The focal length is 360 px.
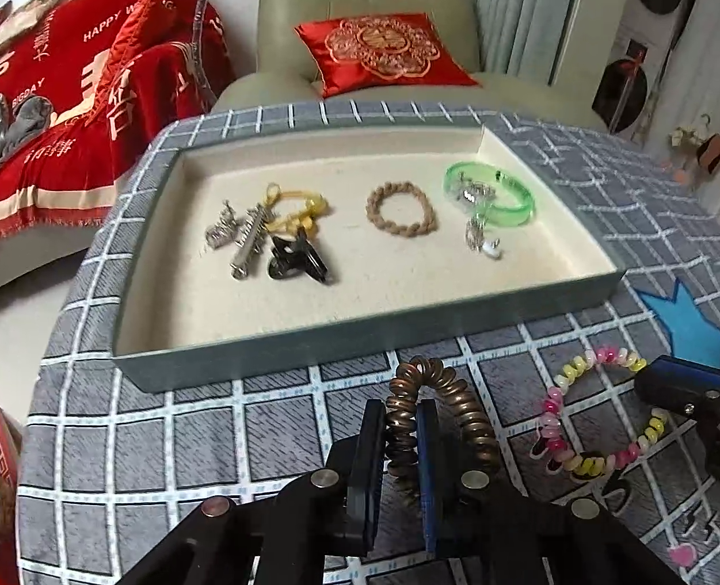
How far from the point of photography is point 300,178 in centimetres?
28.0

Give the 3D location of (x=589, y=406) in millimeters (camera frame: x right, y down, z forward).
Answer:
(122, 60, 154)

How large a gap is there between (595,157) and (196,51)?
835 millimetres

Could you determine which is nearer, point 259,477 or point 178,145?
point 259,477

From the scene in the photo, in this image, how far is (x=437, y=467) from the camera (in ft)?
0.250

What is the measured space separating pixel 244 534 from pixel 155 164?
361 millimetres

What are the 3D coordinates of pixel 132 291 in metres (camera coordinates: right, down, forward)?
(-0.124, -0.003, 0.165)

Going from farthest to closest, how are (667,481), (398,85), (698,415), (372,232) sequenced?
(398,85), (372,232), (667,481), (698,415)

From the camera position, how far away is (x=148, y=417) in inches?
5.91

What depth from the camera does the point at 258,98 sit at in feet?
2.009

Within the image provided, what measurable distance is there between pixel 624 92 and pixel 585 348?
1676 millimetres

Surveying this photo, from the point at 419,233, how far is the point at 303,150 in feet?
0.456

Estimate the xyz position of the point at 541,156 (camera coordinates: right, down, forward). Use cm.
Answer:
(20.4, -16.3, 35.1)

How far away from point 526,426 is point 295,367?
0.116 metres

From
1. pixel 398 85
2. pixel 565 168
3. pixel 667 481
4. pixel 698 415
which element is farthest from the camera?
pixel 398 85

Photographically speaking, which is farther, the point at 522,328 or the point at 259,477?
the point at 522,328

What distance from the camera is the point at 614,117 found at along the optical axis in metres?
1.203

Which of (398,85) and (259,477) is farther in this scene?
(398,85)

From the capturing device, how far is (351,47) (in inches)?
30.31

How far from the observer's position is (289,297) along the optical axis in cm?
19.6

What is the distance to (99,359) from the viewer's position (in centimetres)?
16.9

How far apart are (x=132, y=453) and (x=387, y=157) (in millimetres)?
298

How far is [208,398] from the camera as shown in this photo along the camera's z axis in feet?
0.517
